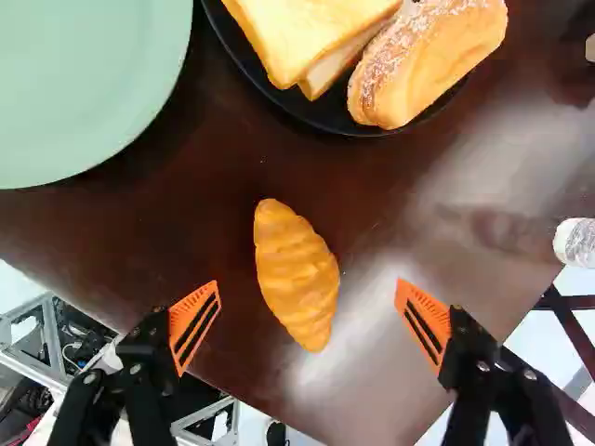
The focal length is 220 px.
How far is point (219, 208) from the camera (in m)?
0.190
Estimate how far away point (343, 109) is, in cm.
18.9
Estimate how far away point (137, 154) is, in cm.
17.1
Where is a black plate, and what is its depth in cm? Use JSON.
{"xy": [288, 99], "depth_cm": 17.5}
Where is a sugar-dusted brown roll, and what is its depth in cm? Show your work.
Pixel: (427, 60)
Opposite edges: (394, 20), (451, 86)
Size in pixels = sqrt((451 - 394)**2 + (86 - 20)**2) = 87 px
Physical size ~ 6.1 cm
Distance from the camera = focal length * physical size / size in pixels = 220 * 6.1 / 87 = 15.4 cm
